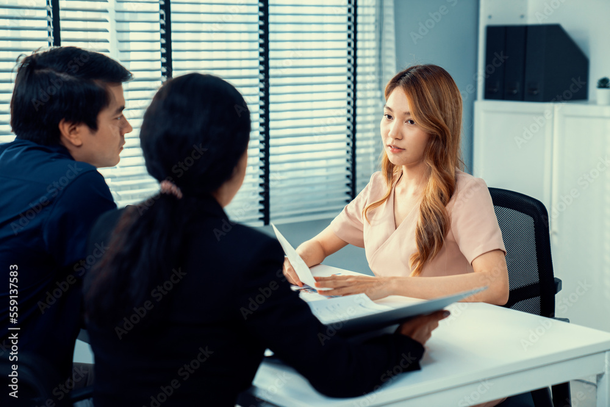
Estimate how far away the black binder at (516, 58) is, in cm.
316.0
